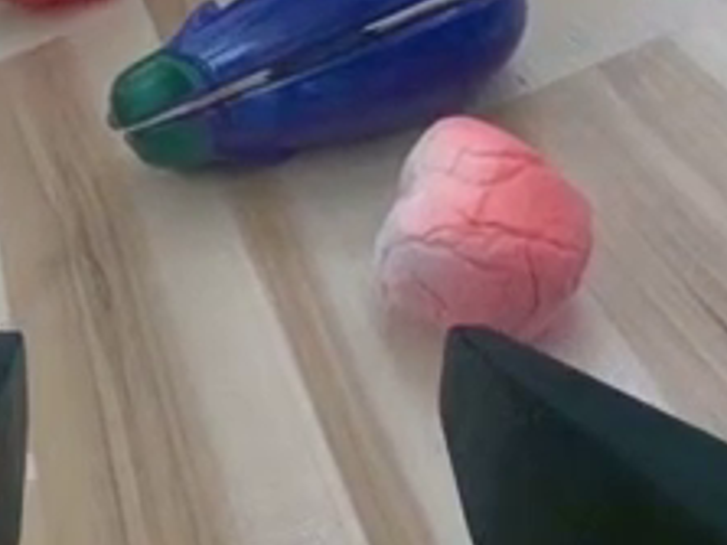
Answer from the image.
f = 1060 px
Looking at the spot at pixel (663, 357) and the spot at pixel (650, 21), the one further back is the spot at pixel (650, 21).
Looking at the spot at pixel (643, 203) and the spot at pixel (76, 171), the one further back is the spot at pixel (76, 171).
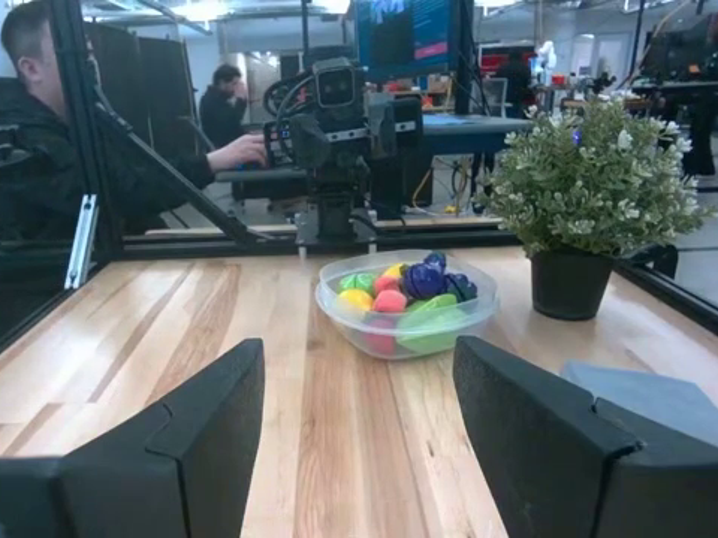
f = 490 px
Looking at the spot at pixel (419, 366) and the spot at pixel (515, 57), the one further back is the spot at pixel (515, 57).
Looking at the spot at pixel (648, 402) and the spot at pixel (373, 381), the one further back is the spot at pixel (373, 381).
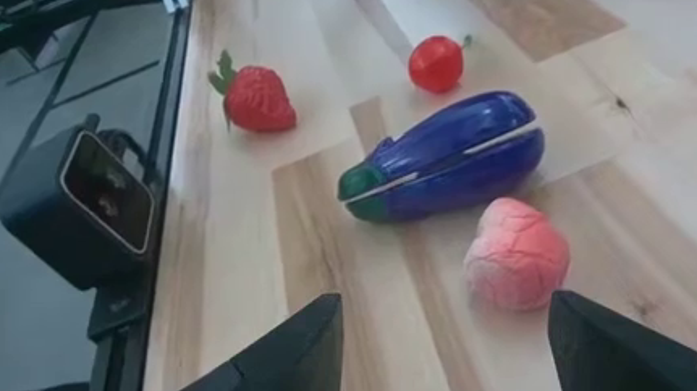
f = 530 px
Looking at the spot at pixel (21, 76) and the spot at pixel (471, 228), the one further back is the spot at pixel (21, 76).
Looking at the spot at pixel (68, 96) and the spot at pixel (272, 181), the one further back is the spot at pixel (68, 96).
